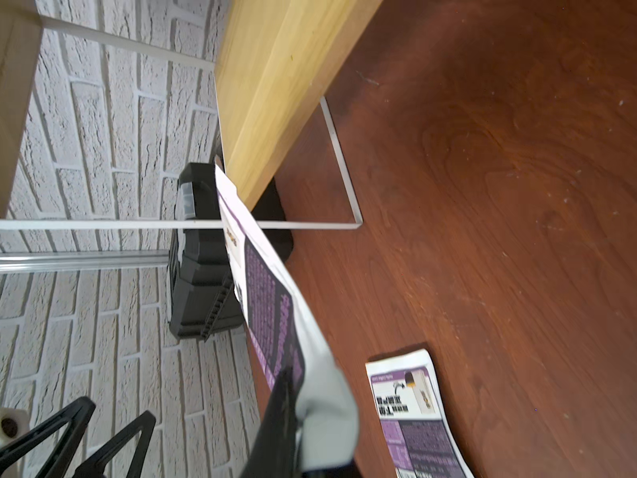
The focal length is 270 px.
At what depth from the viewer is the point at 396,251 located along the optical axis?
0.968 feet

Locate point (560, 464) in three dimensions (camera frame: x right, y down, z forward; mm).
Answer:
(157, 137, 189)

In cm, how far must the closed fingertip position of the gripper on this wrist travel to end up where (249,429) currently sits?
74.8

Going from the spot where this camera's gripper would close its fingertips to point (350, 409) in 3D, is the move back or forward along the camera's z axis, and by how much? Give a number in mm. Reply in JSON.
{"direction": "back", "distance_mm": 24}

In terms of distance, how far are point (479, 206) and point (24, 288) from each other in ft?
3.132

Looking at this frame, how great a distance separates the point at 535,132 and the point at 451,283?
4.82 inches

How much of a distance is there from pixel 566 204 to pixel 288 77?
0.194 meters

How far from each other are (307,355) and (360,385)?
0.964 feet

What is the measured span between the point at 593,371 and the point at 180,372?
782 millimetres

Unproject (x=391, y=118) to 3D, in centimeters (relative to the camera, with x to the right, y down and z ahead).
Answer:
(8.1, -12.6, 30.3)

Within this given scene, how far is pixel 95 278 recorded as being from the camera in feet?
2.311

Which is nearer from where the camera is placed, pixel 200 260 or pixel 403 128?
pixel 403 128

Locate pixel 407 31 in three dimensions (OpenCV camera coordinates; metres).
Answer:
(0.093, -0.204, 0.286)

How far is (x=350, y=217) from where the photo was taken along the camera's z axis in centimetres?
35.6

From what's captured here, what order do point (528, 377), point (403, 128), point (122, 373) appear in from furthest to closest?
point (122, 373) → point (403, 128) → point (528, 377)

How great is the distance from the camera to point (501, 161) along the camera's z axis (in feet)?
0.710

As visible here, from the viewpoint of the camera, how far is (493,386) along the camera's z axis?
0.721 feet

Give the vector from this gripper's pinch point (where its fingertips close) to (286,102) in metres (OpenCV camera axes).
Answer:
(-0.014, -0.125, 0.061)

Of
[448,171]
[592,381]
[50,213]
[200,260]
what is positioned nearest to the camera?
[592,381]

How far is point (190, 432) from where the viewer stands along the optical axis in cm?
63.5

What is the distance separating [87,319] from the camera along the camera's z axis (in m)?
0.650

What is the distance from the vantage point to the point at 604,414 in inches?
6.80

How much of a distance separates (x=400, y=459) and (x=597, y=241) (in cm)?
24.8

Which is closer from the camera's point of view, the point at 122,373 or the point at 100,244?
the point at 122,373

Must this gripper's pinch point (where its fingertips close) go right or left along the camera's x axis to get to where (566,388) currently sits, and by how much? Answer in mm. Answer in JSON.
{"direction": "right", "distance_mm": 166}

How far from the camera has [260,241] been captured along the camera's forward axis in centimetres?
10.5

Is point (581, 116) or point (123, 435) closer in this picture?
point (581, 116)
